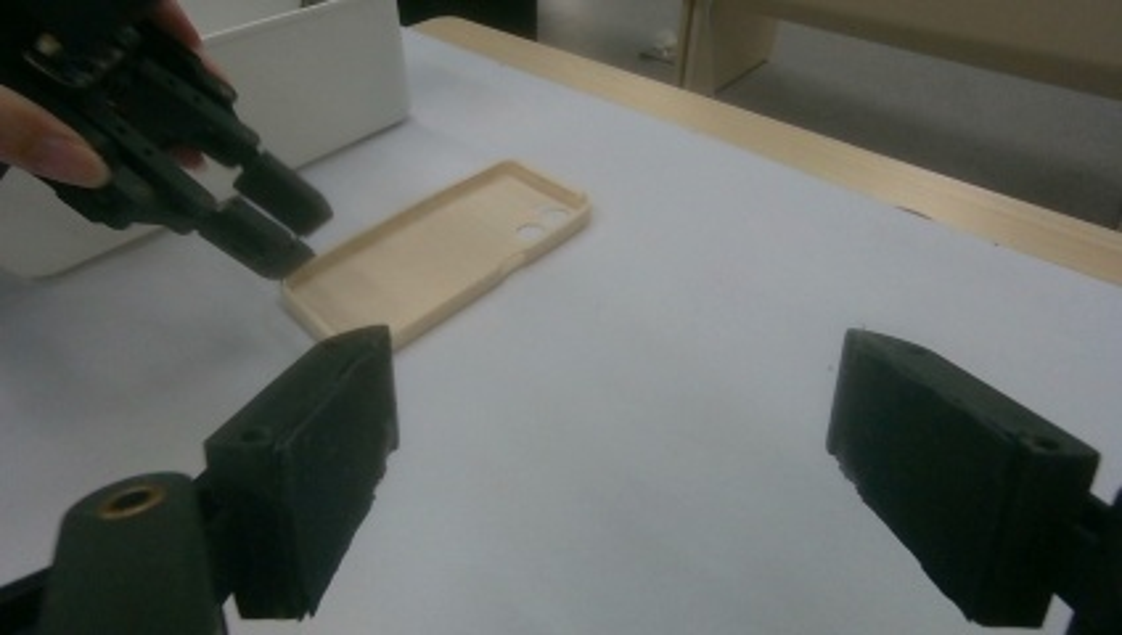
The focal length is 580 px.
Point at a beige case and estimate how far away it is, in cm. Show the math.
Pixel: (414, 268)
Endpoints: (309, 329), (567, 188)
Apparent size = √((567 - 309)² + (329 - 188)²) = 294 px
Actual size ≈ 16.9 cm
Depth = focal length × actual size / apparent size = 580 × 16.9 / 294 = 33.3 cm
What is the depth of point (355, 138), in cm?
40.8
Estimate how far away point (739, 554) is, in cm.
20.6
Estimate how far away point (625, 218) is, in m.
0.35
